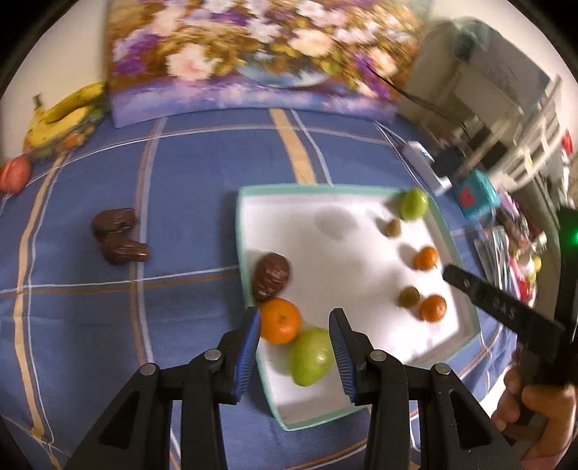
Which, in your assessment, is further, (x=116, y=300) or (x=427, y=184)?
(x=427, y=184)

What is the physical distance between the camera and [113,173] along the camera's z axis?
0.22 metres

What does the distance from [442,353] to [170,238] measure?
0.35 m

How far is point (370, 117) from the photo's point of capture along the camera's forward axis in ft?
1.33

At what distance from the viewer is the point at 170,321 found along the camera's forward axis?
0.18 metres

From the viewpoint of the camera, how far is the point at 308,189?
9.61 inches

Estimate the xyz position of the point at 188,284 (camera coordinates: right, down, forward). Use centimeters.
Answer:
(-9.9, 2.9, 19.4)

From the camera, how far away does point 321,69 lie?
0.972 feet

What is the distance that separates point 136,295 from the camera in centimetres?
17.6

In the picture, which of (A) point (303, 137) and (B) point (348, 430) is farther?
(A) point (303, 137)

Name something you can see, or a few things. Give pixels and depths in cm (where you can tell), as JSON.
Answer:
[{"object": "orange", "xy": [280, 319], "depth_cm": 16.9}, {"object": "flower painting", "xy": [252, 54]}, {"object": "red fruit", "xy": [14, 173]}, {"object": "green fruit", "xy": [310, 355], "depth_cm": 16.2}, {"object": "brown wrinkled fruit", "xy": [271, 276], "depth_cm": 18.8}]

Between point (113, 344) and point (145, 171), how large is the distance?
0.21 metres

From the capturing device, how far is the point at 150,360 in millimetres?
155

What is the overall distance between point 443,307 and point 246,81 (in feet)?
1.46

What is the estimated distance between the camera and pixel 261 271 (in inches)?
7.44

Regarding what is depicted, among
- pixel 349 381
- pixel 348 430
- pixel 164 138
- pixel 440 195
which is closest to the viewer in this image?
pixel 349 381

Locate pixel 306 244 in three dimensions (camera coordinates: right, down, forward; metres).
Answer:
(0.016, -0.010, 0.239)

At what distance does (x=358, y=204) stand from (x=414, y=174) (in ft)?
0.62
